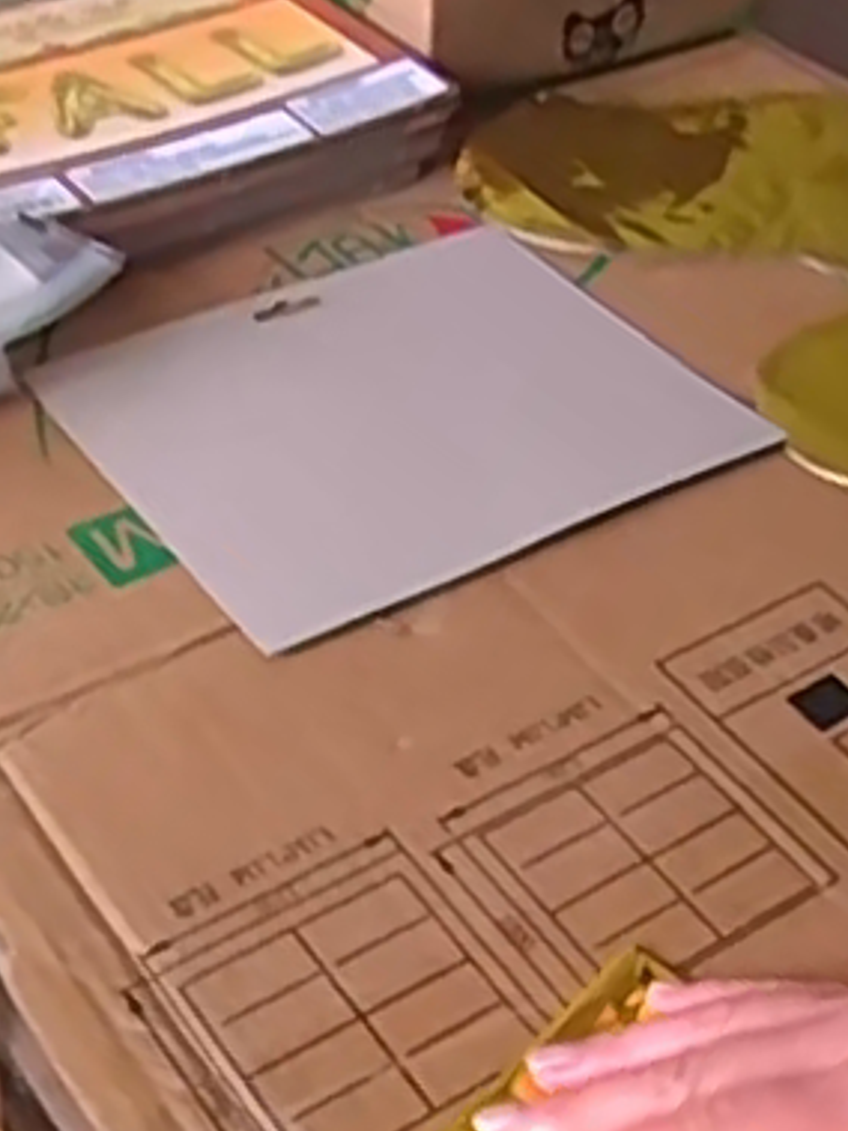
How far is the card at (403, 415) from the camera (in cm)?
56.4
